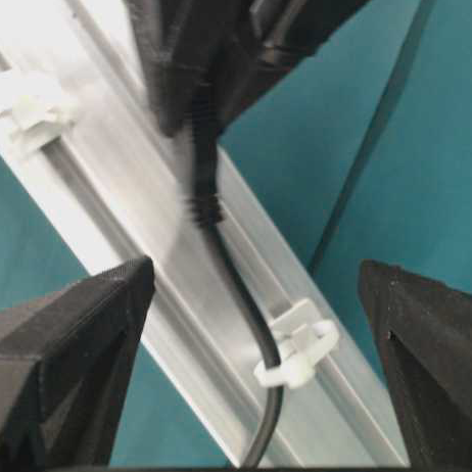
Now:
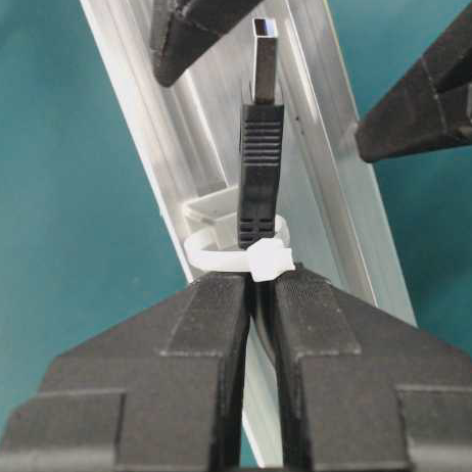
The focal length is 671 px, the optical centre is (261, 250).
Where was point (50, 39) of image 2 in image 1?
out of view
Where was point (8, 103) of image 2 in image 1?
out of view
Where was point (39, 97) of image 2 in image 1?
out of view
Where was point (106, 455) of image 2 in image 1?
out of view
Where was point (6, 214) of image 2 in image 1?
out of view
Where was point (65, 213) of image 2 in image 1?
out of view
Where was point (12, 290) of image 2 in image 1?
out of view
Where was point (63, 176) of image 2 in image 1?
out of view
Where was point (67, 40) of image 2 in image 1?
out of view
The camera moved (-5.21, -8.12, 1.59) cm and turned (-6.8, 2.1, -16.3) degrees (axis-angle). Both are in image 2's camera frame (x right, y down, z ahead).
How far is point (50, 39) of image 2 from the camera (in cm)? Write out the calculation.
Same point in image 1: out of view, so can't triangulate
Depth: about 18.5 cm
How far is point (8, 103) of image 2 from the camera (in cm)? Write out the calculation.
Same point in image 1: out of view, so can't triangulate
Depth: about 18.7 cm
